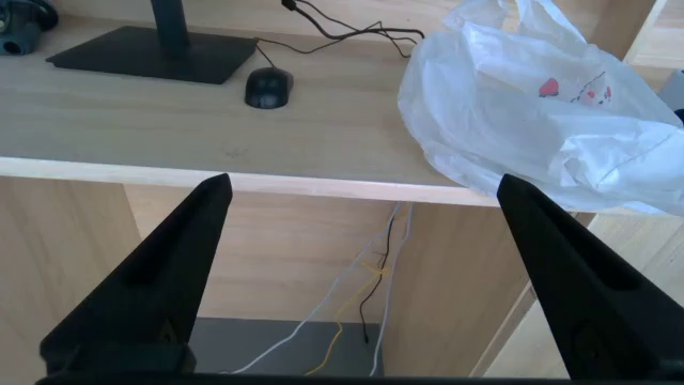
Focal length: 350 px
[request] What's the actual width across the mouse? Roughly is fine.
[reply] It's about 5 cm across.
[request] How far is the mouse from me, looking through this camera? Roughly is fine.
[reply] Close to 39 cm.
